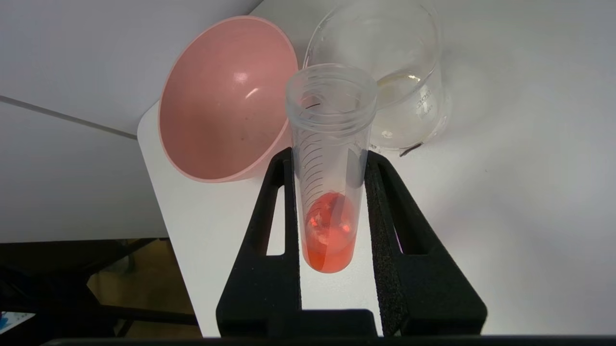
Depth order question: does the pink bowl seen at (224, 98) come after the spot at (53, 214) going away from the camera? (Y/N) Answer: N
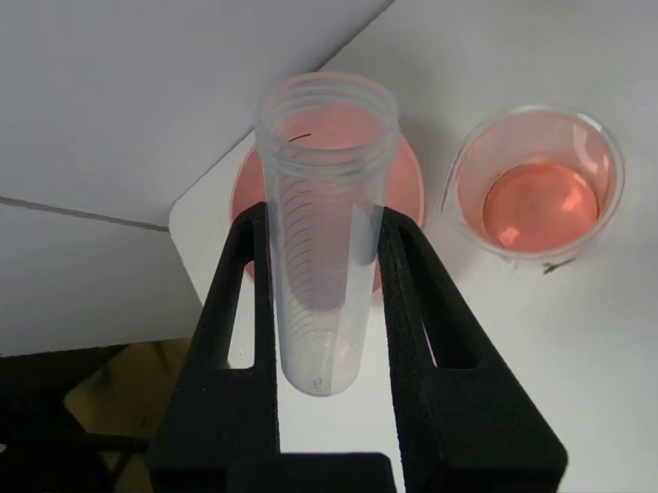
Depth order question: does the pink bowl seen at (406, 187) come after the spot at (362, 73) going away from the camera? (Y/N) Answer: N
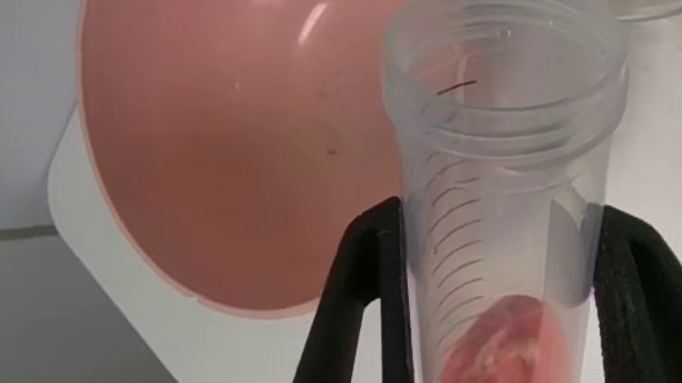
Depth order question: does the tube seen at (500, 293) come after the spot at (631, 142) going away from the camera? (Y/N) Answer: N
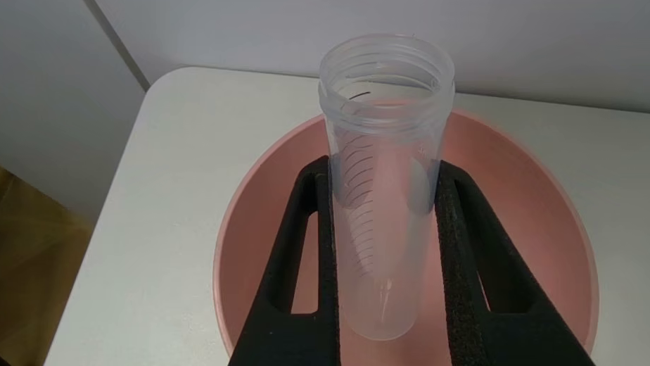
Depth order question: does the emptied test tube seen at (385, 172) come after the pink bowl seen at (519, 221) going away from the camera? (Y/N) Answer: N
